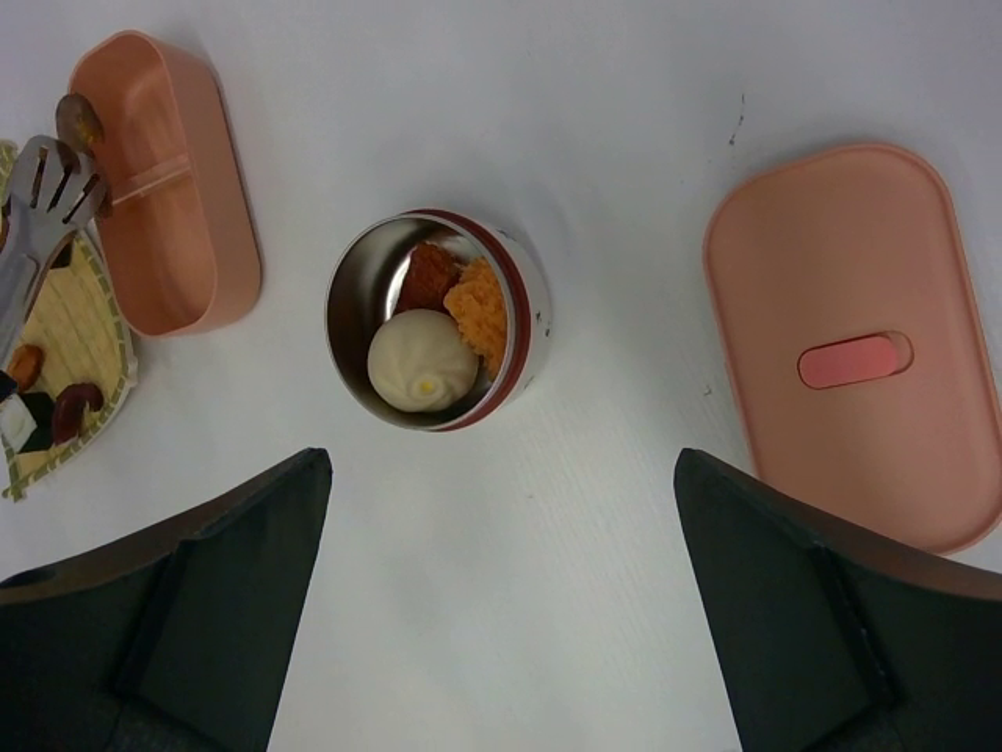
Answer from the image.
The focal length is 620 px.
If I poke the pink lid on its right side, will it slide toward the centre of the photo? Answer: Yes.
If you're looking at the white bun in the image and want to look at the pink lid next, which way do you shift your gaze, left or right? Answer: Right.
